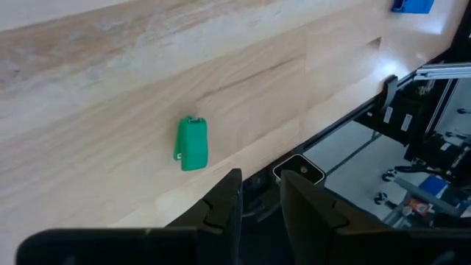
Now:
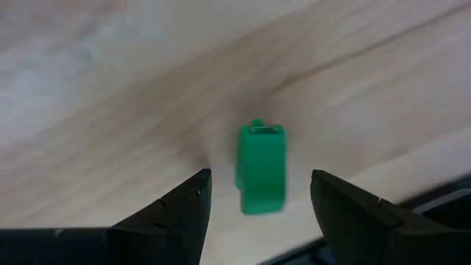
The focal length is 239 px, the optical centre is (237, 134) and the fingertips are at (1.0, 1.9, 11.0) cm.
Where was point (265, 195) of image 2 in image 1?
[197, 159]
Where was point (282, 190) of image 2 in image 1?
[206, 156]
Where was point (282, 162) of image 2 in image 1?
[206, 139]
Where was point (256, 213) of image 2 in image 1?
[190, 170]
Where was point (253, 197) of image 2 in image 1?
[190, 160]
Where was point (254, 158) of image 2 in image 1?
[190, 137]
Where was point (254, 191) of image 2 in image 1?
[190, 156]
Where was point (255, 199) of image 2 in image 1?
[191, 161]
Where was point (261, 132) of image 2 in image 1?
[193, 122]
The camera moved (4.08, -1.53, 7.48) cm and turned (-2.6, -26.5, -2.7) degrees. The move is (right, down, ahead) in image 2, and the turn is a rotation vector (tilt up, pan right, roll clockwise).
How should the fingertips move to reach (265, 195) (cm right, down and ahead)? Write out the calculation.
Match in image 1: (197, 159)
Lens distortion: small
Without the rotation = (197, 159) rotated by (2.6, 26.5, 2.7) degrees = (309, 149)
Shift in y = 149 - 195 = -46 px
Pixels from centre = 149 - 134 = 15 px
Depth = (focal length · move down - pixels from centre · move ahead) / shift = (239 · (-1.53) - 15 · 7.48) / (-46) = (-365.67 - 112.2) / (-46) = -477.87 / (-46) = 10.4 cm
Right of the camera = (x - centre x) · depth / focal length = (265 - 237) · 10.4 / 239 = 1.2 cm
Down from the camera = (y - centre y) · depth / focal length = (195 - 134) · 10.4 / 239 = 2.7 cm
From the fingertips = (right, down, depth) - fingertips = (1.2, 2.7, 10.4) - (1.0, 1.9, 11.0) = (0.2, 0.8, -0.6) cm
If I closed now, would that point be between the fingertips? yes
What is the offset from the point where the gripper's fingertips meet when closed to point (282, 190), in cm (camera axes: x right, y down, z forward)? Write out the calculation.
Match in image 1: (206, 156)
Lens distortion: small
Without the rotation = (206, 156) rotated by (2.6, 26.5, 2.7) degrees = (319, 147)
Shift in y = 147 - 190 = -43 px
Pixels from centre = 147 - 134 = 13 px
Depth = (focal length · move down - pixels from centre · move ahead) / shift = (239 · (-1.53) - 13 · 7.48) / (-43) = (-365.67 - 97.24) / (-43) = -462.91 / (-43) = 10.8 cm
Right of the camera = (x - centre x) · depth / focal length = (282 - 237) · 10.8 / 239 = 2.0 cm
Down from the camera = (y - centre y) · depth / focal length = (190 - 134) · 10.8 / 239 = 2.5 cm
From the fingertips = (right, down, depth) - fingertips = (2.0, 2.5, 10.8) - (1.0, 1.9, 11.0) = (1.0, 0.6, -0.2) cm
If I closed now, would that point be between the fingertips? yes
